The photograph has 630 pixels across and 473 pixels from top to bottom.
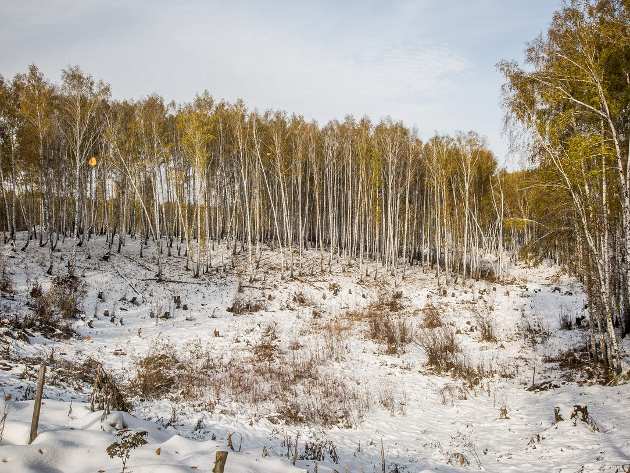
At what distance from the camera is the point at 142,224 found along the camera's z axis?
31.3m

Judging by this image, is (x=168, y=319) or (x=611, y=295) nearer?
(x=611, y=295)

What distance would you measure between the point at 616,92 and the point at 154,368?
15.7 m

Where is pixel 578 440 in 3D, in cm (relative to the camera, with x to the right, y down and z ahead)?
(531, 409, 714)

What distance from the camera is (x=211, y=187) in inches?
1193

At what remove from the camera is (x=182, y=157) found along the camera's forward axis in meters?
31.6

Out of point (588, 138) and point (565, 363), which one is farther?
point (565, 363)

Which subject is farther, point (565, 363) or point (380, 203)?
point (380, 203)

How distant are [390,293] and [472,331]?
280 inches

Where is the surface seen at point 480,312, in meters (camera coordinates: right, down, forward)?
(9.24, 4.16, 19.82)

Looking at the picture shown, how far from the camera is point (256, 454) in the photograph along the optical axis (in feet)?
18.0

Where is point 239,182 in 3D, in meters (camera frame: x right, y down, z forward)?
(-6.41, -4.71, 31.67)

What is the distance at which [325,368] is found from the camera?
12.9 meters

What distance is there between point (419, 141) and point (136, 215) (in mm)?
39596

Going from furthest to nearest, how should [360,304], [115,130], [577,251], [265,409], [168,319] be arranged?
[115,130] → [360,304] → [168,319] → [577,251] → [265,409]

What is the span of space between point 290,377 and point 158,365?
3.91 metres

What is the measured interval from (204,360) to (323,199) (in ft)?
85.1

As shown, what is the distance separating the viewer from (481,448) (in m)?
7.62

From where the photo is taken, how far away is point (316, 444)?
7149 mm

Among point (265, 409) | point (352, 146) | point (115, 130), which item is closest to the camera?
point (265, 409)

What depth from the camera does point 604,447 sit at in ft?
21.8

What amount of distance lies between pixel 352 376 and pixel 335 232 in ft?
72.7

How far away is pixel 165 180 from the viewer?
29.4 metres
